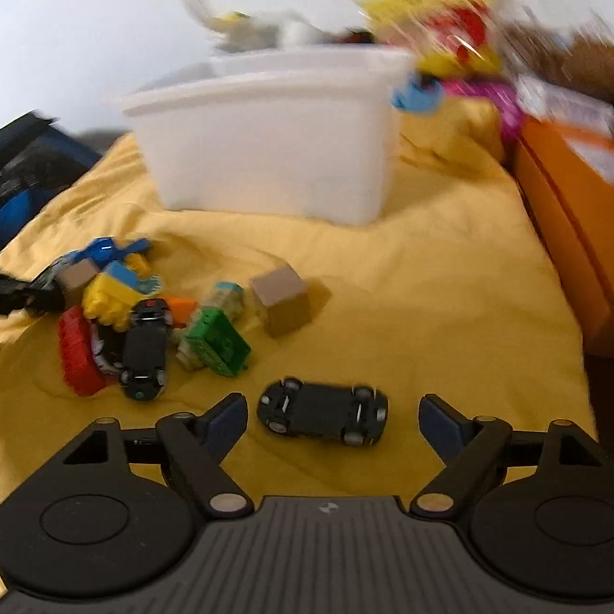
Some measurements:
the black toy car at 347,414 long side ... 0.064 m
